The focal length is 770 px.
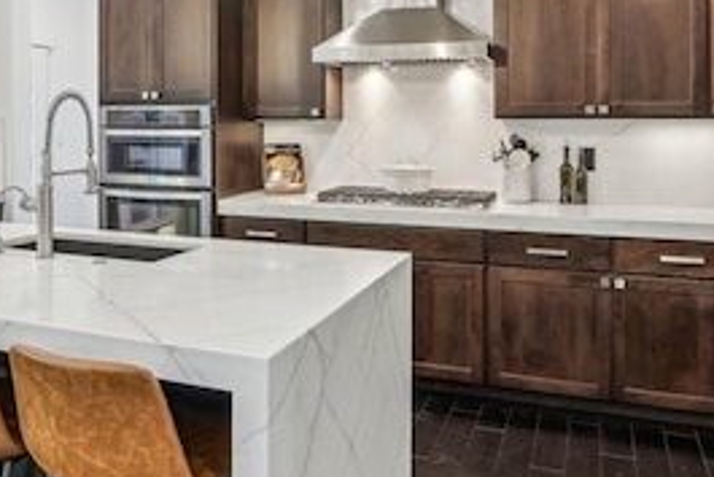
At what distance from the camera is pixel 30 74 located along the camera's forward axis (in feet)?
19.3

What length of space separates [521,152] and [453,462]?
5.96 feet

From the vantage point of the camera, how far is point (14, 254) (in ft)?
8.82

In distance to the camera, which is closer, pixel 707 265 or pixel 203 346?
pixel 203 346

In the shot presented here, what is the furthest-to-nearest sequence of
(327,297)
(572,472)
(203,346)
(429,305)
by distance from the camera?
(429,305)
(572,472)
(327,297)
(203,346)

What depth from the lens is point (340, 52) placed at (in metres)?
4.13

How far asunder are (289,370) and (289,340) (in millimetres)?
62

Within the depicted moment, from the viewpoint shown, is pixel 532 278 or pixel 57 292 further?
pixel 532 278

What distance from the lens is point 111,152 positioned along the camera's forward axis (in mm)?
4794

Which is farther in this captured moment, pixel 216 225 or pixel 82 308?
pixel 216 225

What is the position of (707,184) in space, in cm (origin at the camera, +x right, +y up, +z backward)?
(184, 32, -438)

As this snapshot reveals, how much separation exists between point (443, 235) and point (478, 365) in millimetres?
670

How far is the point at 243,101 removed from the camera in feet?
15.7

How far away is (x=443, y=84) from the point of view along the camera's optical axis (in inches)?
183

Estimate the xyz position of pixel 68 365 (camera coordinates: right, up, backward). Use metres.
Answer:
(-0.63, -0.27, -1.66)

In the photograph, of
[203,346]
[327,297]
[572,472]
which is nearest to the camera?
[203,346]

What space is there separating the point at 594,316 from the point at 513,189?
33.8 inches

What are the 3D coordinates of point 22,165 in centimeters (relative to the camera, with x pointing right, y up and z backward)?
(-270, 58, -589)

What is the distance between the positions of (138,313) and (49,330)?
225mm

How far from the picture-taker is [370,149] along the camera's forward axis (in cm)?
484

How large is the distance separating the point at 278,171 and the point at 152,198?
2.72ft

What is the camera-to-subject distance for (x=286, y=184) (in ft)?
16.2

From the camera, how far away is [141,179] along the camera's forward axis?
4671mm
